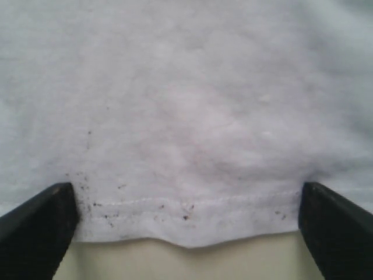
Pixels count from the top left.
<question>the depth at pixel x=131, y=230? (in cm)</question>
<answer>12.4</answer>
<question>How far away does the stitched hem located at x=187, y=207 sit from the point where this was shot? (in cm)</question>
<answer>12.3</answer>
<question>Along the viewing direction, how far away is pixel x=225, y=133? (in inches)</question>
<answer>4.5</answer>
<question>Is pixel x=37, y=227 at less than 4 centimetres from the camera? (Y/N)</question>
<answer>N.</answer>
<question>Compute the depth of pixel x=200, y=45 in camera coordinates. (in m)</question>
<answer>0.103</answer>
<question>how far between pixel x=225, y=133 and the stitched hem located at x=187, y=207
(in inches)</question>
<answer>1.4</answer>
